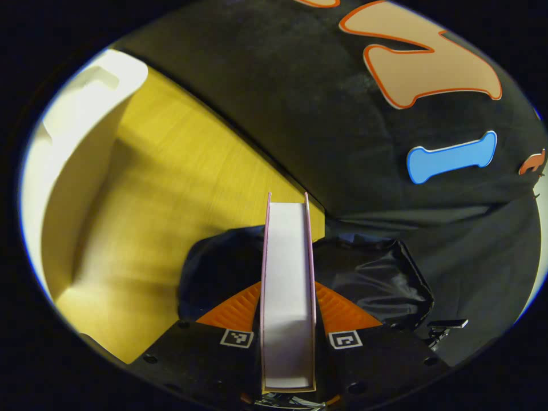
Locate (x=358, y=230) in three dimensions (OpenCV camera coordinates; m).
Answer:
(0.331, 0.112, 0.660)

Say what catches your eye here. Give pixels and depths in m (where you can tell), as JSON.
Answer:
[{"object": "yellow table", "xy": [164, 189]}, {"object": "pink-covered book", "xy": [287, 274], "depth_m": 0.110}, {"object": "white bookshelf", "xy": [68, 132]}]

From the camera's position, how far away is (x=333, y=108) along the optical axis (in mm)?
263

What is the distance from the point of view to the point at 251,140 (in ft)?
1.404

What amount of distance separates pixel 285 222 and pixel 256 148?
14.46 inches

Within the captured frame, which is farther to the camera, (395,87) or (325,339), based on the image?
(395,87)

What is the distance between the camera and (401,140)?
0.924 feet

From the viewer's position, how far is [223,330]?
67 mm

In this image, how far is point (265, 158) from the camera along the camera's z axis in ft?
1.569

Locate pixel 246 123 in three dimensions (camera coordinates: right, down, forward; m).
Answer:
(-0.062, -0.198, 0.349)

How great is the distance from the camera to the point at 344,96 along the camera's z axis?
233mm

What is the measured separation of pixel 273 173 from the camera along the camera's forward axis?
50.1cm

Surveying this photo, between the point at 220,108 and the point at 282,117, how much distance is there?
14.3cm

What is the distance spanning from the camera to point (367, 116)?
25.8cm

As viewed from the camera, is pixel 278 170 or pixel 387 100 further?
pixel 278 170

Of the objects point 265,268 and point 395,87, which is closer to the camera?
point 265,268

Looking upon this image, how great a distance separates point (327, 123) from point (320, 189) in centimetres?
26.8

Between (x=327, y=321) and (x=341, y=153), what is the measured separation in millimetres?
375
